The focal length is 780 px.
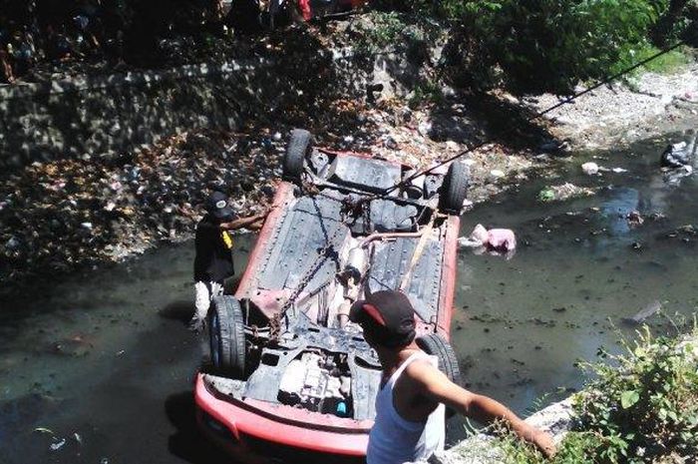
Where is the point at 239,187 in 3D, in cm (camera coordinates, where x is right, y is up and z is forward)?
(-142, 58, 1012)

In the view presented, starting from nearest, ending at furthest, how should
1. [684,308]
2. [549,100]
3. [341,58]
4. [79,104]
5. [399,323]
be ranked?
1. [399,323]
2. [684,308]
3. [79,104]
4. [341,58]
5. [549,100]

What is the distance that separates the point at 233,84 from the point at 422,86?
12.1 feet

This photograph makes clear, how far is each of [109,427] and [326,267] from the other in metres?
2.15

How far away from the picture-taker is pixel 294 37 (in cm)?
1259

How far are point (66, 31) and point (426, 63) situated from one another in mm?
6095

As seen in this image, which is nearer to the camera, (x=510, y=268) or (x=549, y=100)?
(x=510, y=268)

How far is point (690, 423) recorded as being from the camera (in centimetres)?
310

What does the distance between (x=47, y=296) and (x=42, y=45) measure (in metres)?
4.33

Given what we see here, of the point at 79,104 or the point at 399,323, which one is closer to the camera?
the point at 399,323

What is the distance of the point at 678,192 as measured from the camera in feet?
39.4

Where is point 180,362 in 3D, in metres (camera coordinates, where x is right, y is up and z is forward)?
(-1.52, -1.18, 7.06)

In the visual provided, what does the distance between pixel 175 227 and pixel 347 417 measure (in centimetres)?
500

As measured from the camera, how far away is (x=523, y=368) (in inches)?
286

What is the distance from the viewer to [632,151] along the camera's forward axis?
45.2ft

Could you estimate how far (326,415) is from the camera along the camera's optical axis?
4957mm

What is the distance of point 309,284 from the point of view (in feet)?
21.0

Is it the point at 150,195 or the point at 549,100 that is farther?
the point at 549,100

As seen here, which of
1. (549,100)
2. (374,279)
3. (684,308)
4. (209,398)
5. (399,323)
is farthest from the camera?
(549,100)

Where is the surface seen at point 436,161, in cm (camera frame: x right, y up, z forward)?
(134, 108, 1195)

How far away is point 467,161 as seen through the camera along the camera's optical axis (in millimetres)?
12180

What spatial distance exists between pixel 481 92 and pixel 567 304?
671 centimetres

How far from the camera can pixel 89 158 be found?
32.9ft
